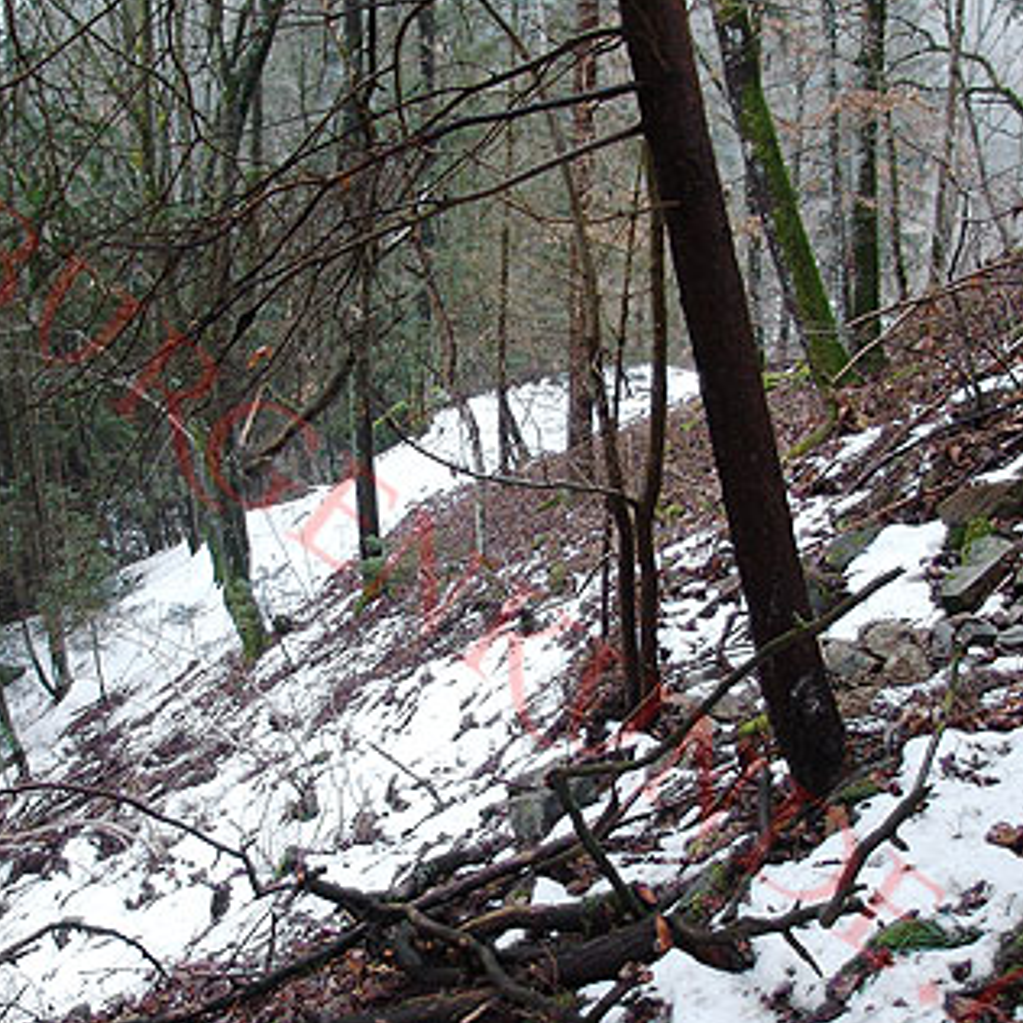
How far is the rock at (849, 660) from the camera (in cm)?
352.3
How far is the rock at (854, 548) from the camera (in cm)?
446.9
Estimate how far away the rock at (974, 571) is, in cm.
357.0
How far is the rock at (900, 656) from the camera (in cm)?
343.8
